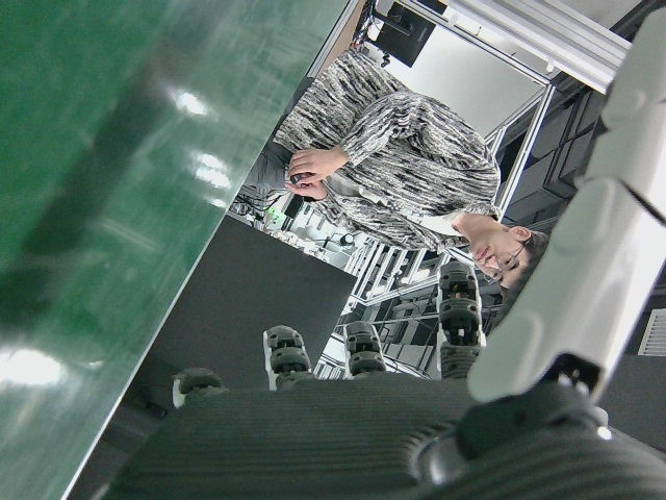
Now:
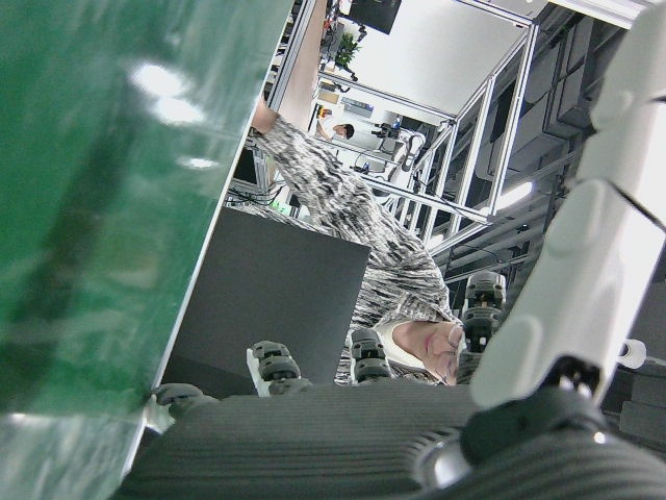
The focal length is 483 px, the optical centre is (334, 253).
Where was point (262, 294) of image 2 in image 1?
[250, 306]
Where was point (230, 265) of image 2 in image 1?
[223, 271]
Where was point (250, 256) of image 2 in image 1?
[244, 266]
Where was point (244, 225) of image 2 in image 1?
[243, 234]
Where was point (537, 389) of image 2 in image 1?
moved
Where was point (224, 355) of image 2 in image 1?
[201, 361]
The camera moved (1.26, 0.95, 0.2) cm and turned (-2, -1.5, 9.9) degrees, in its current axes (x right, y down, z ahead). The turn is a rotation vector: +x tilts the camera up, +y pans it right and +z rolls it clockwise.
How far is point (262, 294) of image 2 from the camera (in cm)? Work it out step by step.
In image 1: (250, 306)
Lens distortion: small
Without the rotation = (250, 306) rotated by (2, 1.5, -9.9) degrees = (272, 301)
Shift in x = 272 − 262 = 10 px
Pixels from centre = 272 − 334 = -62 px
Depth = (focal length × move right − pixels from centre × move ahead) / shift = (483 × 1.26 − (-62) × 0.2) / 10 = (608.58 − (-12.4)) / 10 = 620.98 / 10 = 62.1 cm
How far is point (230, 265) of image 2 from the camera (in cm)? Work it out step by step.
In image 1: (223, 271)
Lens distortion: small
Without the rotation = (223, 271) rotated by (2, 1.5, -9.9) degrees = (240, 272)
Shift in x = 240 − 230 = 10 px
Pixels from centre = 240 − 334 = -94 px
Depth = (focal length × move right − pixels from centre × move ahead) / shift = (483 × 1.26 − (-94) × 0.2) / 10 = (608.58 − (-18.8)) / 10 = 627.38 / 10 = 62.7 cm
